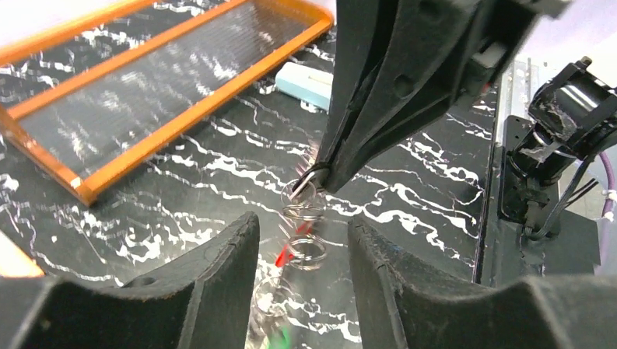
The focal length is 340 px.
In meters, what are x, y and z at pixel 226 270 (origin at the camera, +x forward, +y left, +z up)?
(0.091, 0.022, -0.026)

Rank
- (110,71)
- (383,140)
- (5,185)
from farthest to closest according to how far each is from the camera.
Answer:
(110,71)
(5,185)
(383,140)

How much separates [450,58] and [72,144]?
17.70 inches

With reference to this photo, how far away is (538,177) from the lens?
0.43 m

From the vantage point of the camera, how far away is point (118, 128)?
0.44 m

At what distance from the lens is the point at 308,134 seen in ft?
1.52

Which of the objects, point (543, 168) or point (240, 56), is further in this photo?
point (240, 56)

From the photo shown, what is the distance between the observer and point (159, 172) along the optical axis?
40.3 centimetres

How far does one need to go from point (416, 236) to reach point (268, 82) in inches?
12.53

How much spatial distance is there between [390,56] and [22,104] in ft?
1.62

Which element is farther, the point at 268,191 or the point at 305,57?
the point at 305,57

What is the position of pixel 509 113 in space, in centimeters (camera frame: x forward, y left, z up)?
(52.7, -31.6, 9.7)

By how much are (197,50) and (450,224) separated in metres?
0.47

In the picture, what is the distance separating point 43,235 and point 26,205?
0.161ft

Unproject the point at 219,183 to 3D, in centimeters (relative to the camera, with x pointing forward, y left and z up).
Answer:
(40.0, 10.6, -1.1)

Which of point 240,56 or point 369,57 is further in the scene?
point 240,56

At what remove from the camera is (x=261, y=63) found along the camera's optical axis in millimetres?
523

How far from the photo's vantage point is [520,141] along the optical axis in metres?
0.47

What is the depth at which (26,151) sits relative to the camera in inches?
14.14

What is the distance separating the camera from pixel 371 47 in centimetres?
12.7

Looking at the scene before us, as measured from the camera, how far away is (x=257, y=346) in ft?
0.97

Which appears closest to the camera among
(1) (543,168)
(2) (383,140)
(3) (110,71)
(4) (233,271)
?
(4) (233,271)

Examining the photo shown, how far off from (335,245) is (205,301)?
0.30 m
